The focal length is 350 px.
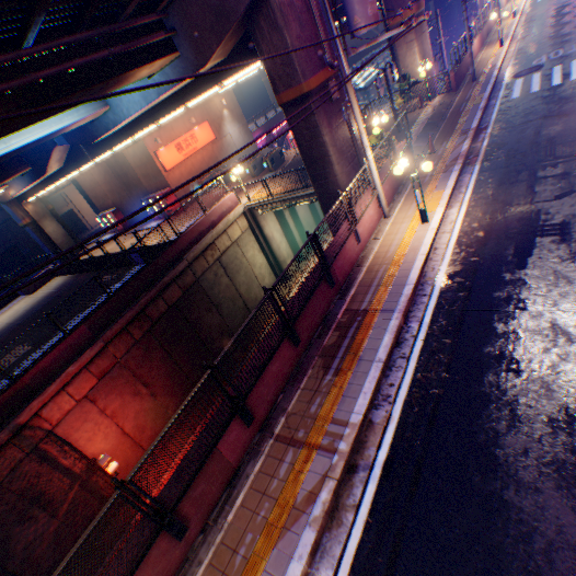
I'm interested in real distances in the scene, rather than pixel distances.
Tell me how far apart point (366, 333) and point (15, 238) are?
4631cm

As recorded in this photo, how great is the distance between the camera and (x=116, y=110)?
1630 cm

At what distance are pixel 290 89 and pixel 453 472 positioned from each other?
12475mm

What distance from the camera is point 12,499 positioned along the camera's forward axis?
12117mm

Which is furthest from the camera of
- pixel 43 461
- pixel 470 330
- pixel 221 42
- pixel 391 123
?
pixel 391 123

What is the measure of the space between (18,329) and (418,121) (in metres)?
27.9

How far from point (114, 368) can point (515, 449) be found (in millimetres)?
15214

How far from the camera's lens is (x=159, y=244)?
19.7 m

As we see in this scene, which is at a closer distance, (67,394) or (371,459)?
(371,459)

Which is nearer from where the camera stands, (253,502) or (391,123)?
(253,502)

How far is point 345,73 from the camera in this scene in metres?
10.7

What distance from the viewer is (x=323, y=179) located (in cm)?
1455

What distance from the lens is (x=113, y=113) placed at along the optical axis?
1652 cm

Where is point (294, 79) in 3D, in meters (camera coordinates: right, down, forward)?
(0.16, -7.15, 12.48)

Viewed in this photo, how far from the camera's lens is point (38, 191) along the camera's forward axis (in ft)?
90.7

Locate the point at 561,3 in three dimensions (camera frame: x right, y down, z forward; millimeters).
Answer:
(22104, -23037, 31165)

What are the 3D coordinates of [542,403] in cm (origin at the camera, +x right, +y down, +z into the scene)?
(425, 196, 607)

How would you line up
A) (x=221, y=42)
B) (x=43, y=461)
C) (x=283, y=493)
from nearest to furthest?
(x=283, y=493) < (x=221, y=42) < (x=43, y=461)

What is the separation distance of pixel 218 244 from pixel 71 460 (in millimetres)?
12978

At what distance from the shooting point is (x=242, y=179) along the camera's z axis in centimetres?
2817

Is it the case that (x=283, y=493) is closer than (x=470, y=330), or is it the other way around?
(x=283, y=493)

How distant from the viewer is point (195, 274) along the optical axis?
762 inches

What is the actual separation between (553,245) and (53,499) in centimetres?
1904
